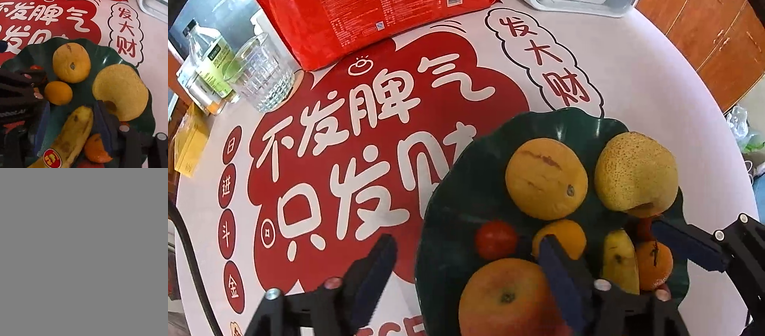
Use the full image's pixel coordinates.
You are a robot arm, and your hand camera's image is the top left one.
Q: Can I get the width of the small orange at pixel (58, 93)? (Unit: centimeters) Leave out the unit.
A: 3.6
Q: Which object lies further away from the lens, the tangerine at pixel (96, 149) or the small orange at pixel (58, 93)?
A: small orange
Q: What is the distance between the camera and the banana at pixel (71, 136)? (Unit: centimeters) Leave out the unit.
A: 12.6
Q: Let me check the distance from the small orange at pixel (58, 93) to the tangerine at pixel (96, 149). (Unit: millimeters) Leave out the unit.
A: 79
